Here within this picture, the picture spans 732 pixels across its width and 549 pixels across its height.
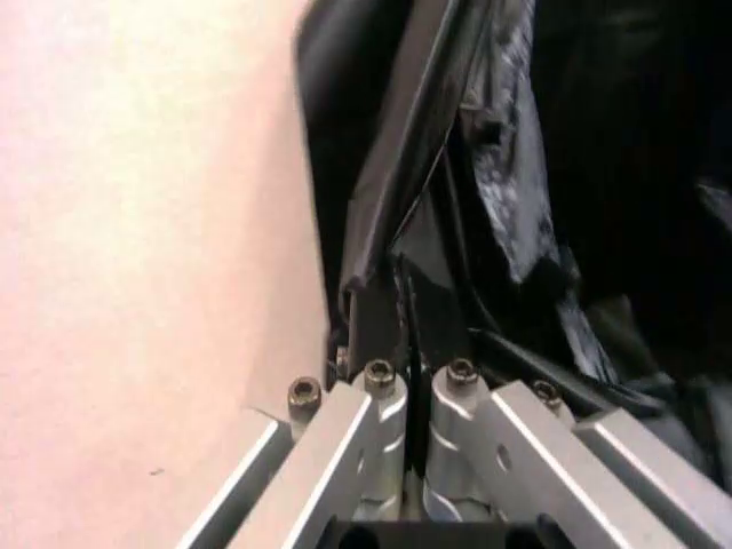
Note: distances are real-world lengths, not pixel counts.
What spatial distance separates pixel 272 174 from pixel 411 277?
0.288ft

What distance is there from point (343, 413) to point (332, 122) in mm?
91

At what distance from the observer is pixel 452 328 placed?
110mm

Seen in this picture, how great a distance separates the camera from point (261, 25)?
153 millimetres

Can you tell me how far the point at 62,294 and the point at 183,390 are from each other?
7.0 centimetres

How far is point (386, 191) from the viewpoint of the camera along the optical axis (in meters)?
0.12

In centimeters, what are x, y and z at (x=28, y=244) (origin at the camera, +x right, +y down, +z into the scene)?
(-15.0, -1.1, 16.4)

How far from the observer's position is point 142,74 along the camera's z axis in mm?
150

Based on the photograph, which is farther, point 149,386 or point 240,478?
point 149,386

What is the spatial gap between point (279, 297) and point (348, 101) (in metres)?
0.10

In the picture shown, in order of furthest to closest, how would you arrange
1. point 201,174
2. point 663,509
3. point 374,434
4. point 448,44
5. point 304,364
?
point 304,364, point 201,174, point 448,44, point 374,434, point 663,509

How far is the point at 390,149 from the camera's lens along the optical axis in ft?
0.41

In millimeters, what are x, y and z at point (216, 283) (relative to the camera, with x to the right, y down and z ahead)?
(-77, 2, 194)

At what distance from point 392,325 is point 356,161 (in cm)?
5.7

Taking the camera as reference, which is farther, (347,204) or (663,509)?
(347,204)

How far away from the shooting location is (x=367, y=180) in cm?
13.3

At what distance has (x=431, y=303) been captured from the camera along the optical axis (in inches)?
4.59

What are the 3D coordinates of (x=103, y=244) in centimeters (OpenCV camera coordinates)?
(-12.2, -1.2, 17.2)

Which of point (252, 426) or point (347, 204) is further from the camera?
point (347, 204)

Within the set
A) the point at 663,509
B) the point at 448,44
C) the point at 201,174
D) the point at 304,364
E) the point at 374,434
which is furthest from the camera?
the point at 304,364

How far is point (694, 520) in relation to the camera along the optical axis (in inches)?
2.41

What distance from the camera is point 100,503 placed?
233 millimetres

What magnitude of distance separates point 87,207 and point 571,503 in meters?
0.20
